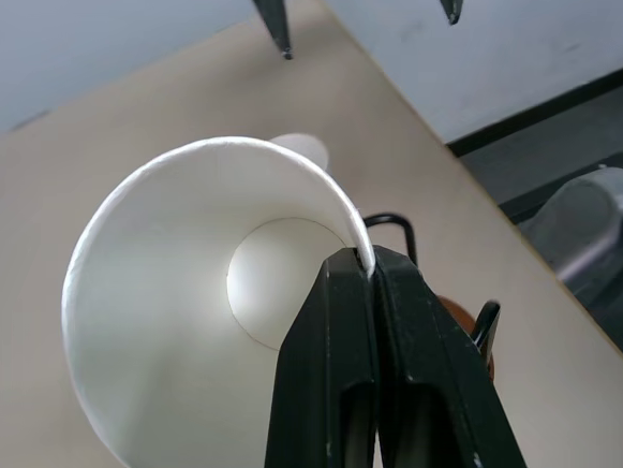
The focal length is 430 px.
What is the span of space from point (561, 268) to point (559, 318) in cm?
19.2

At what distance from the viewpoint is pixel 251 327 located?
0.518 ft

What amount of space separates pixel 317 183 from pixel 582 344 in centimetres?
27.5

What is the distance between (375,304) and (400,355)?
0.01 meters

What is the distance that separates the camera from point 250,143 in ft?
0.28

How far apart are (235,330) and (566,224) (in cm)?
41.8

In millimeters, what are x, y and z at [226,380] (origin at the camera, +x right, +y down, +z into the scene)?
(-27, 47, 137)

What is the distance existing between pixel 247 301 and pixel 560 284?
250mm

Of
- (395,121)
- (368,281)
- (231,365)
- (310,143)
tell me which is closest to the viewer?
(368,281)

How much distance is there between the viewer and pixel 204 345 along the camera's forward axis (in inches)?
5.58

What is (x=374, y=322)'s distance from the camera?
7.1cm

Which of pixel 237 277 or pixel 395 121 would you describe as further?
pixel 395 121

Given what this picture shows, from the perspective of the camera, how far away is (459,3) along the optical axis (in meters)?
0.15

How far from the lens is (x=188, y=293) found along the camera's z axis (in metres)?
0.14

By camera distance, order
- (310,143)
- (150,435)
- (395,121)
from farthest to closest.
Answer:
(395,121), (310,143), (150,435)

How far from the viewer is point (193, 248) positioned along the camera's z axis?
0.455 feet

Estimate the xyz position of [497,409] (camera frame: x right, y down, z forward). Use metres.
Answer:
(0.026, 0.025, 0.059)

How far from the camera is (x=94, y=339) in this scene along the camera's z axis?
0.331 feet

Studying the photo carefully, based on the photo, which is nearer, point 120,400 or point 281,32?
point 120,400

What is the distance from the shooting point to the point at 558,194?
45.1 cm

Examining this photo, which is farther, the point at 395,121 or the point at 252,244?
the point at 395,121

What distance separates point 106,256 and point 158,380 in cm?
3.8

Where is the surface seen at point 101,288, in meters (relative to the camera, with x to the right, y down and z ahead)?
(-0.052, 0.013, 0.104)
